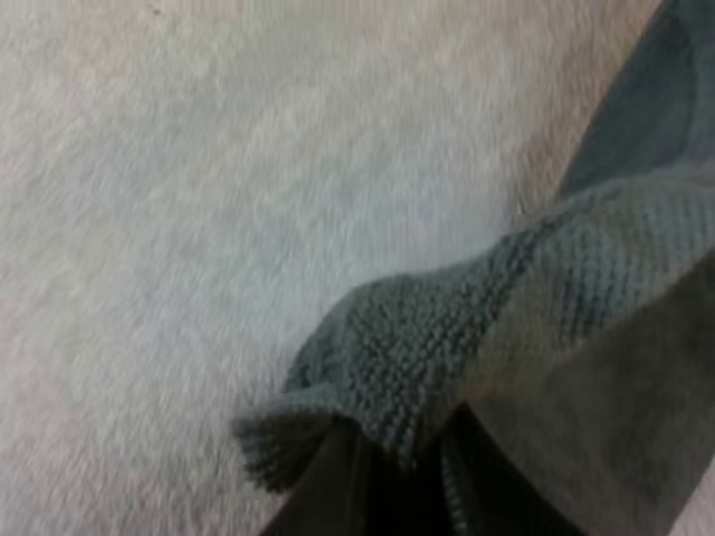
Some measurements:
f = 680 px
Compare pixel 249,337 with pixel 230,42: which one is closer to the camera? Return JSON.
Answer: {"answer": "pixel 249,337"}
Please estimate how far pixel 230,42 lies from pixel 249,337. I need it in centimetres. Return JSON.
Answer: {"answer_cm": 16.2}
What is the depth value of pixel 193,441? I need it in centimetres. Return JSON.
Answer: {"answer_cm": 28.2}
